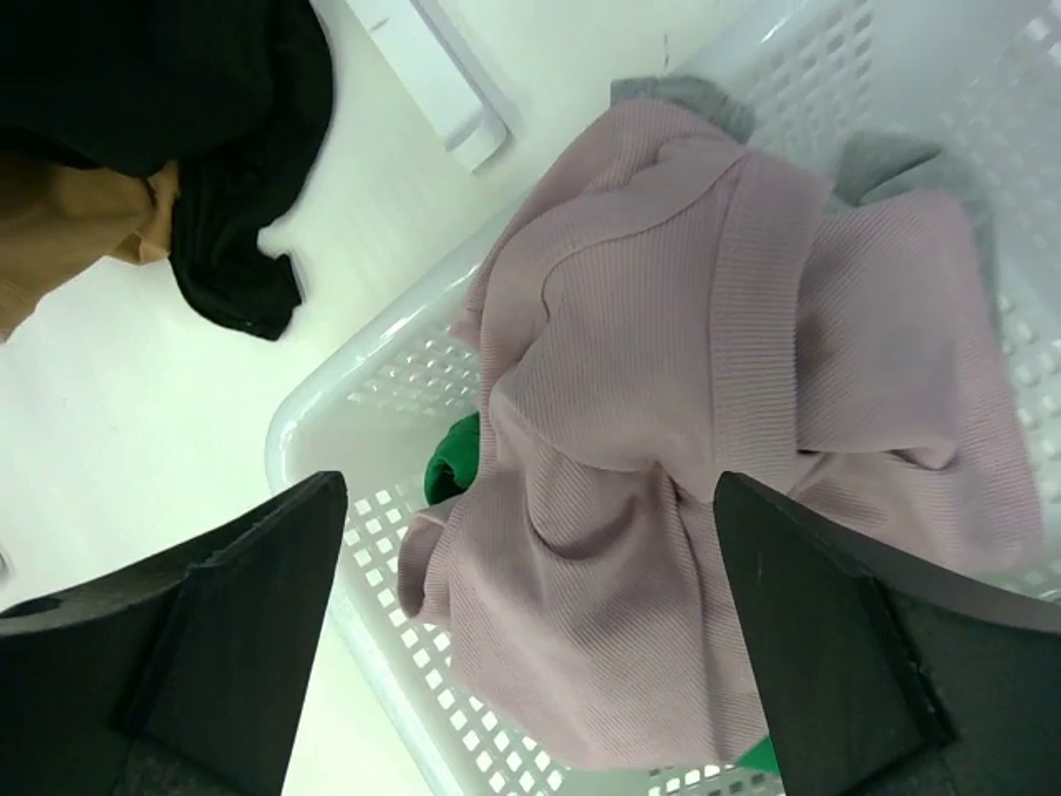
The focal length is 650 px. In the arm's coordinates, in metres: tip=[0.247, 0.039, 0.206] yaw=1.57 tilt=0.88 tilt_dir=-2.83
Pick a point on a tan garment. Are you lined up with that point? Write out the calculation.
Tan garment: pixel (63, 216)
Going straight down, the gripper lands at: (595, 458)
Gap right in the image: about -0.292 m
Gap up in the image: about 0.109 m
Image right, in the arm's axes = (cos(yaw), sin(yaw)) = (cos(1.57), sin(1.57)) = (0.001, 1.000)
Image up, in the arm's axes = (-sin(yaw), cos(yaw)) = (-1.000, 0.001)
Move = gap right * image right + gap up * image up = -0.292 * (0.001, 1.000) + 0.109 * (-1.000, 0.001) = (-0.109, -0.292) m
Target = tip + move = (0.247, 0.039) + (-0.109, -0.292) = (0.138, -0.253) m
Length of the move = sqrt((-0.109)^2 + (-0.292)^2) = 0.312 m
Lined up (within 0.02 m)? 0.312 >= 0.02, so no
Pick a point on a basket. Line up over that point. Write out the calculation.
Basket: pixel (959, 73)
Going straight down, the gripper lands at: (595, 458)
Gap right in the image: about 0.117 m
Gap up in the image: about 0.137 m
Image right, in the arm's axes = (cos(yaw), sin(yaw)) = (cos(1.57), sin(1.57)) = (0.001, 1.000)
Image up, in the arm's axes = (-sin(yaw), cos(yaw)) = (-1.000, 0.001)
Move = gap right * image right + gap up * image up = 0.117 * (0.001, 1.000) + 0.137 * (-1.000, 0.001) = (-0.137, 0.117) m
Target = tip + move = (0.247, 0.039) + (-0.137, 0.117) = (0.110, 0.156) m
Length of the move = sqrt((-0.137)^2 + 0.117^2) = 0.180 m
Already lined up (within 0.02 m)? 0.180 >= 0.02, so no
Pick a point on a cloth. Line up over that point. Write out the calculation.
Cloth: pixel (675, 322)
Going straight down, the gripper lands at: (595, 458)
Gap right in the image: about 0.026 m
Gap up in the image: about 0.040 m
Image right, in the arm's axes = (cos(yaw), sin(yaw)) = (cos(1.57), sin(1.57)) = (0.001, 1.000)
Image up, in the arm's axes = (-sin(yaw), cos(yaw)) = (-1.000, 0.001)
Move = gap right * image right + gap up * image up = 0.026 * (0.001, 1.000) + 0.040 * (-1.000, 0.001) = (-0.040, 0.026) m
Target = tip + move = (0.247, 0.039) + (-0.040, 0.026) = (0.207, 0.065) m
Length of the move = sqrt((-0.040)^2 + 0.026^2) = 0.048 m
Already lined up (within 0.02 m)? 0.048 >= 0.02, so no
